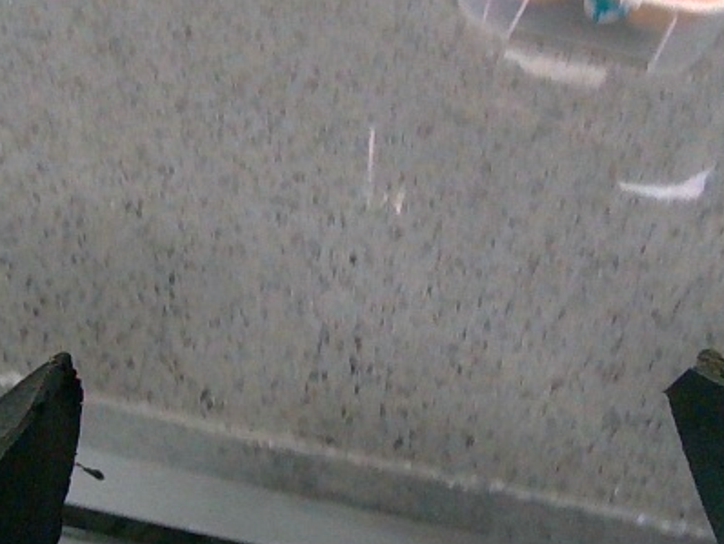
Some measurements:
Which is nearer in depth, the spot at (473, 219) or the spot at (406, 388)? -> The spot at (406, 388).
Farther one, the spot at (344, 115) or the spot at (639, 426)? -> The spot at (344, 115).
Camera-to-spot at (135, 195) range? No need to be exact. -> Approximately 208 millimetres.
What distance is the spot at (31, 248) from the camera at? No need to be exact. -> Approximately 194 millimetres.
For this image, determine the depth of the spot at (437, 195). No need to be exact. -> Approximately 224 millimetres.
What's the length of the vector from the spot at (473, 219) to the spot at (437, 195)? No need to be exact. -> Approximately 13 millimetres.
